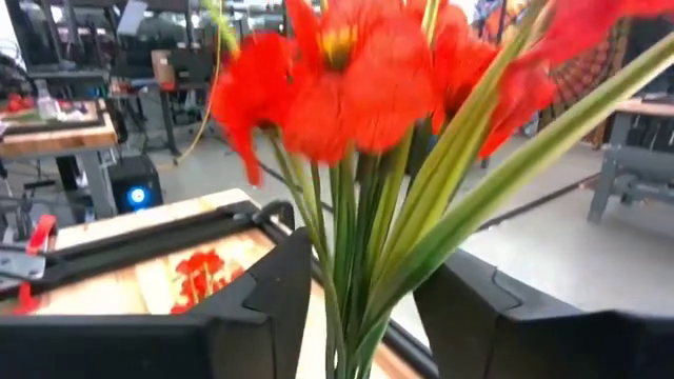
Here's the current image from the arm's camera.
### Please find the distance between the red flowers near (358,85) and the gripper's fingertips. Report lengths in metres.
0.052m

